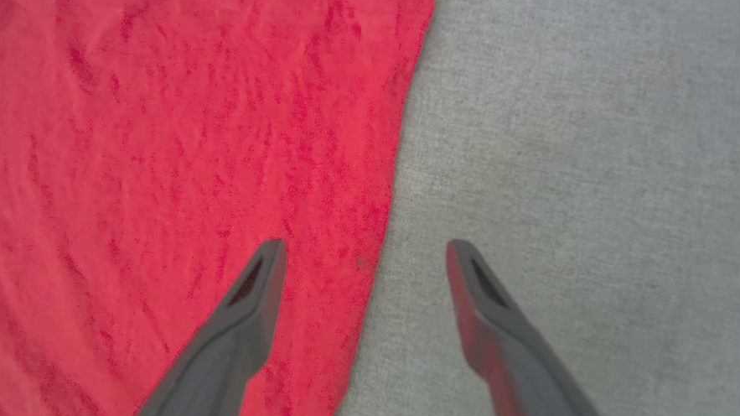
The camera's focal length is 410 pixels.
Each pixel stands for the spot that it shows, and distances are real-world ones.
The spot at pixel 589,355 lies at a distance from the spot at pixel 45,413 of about 0.277 m.
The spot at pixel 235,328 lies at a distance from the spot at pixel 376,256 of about 0.123 m.
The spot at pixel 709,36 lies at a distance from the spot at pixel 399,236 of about 0.192 m.
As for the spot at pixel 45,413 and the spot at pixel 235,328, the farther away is the spot at pixel 45,413.
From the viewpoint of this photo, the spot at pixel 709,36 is 0.213 m away.
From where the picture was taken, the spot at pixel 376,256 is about 0.197 m away.
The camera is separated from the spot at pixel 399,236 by 0.199 m.
